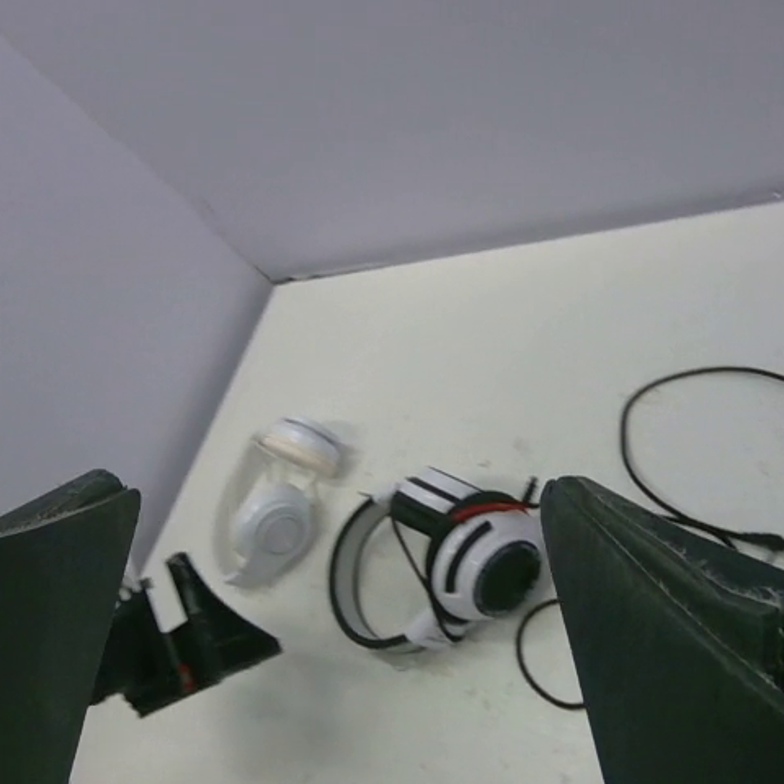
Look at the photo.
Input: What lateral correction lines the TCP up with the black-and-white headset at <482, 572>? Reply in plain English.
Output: The left/right displacement of the black-and-white headset at <482, 572> relative to the tool tip is 10.3cm to the right.
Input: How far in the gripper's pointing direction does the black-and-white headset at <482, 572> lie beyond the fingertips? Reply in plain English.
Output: Projected onto the approach axis, the distance from the fingertips to the black-and-white headset at <482, 572> comes to 15.4cm.
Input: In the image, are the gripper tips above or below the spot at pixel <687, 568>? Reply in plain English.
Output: In the image, the gripper tips are above the spot at pixel <687, 568>.
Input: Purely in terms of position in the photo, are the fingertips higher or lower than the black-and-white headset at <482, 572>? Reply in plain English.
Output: The fingertips are higher in the photo.
